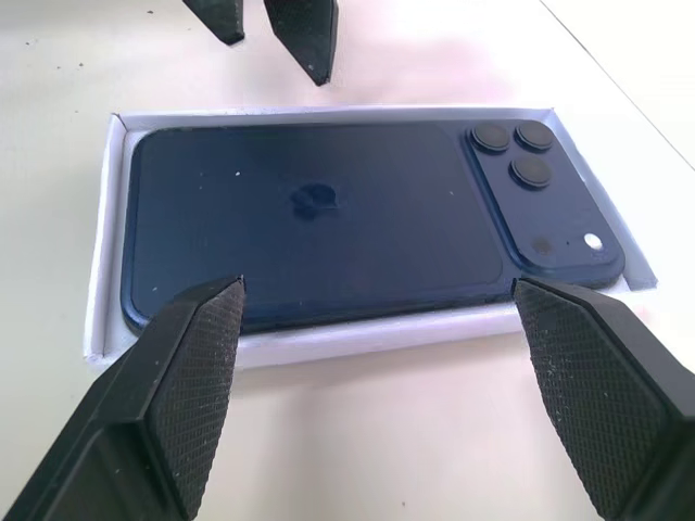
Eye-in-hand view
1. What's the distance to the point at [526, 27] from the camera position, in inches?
~11.1 in
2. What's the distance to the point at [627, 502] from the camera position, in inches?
~2.5 in
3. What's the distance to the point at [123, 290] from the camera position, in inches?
~4.8 in
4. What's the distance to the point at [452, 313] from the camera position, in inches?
~5.2 in
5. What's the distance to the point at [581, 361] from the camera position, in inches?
~2.9 in
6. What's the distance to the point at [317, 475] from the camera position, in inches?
~4.7 in
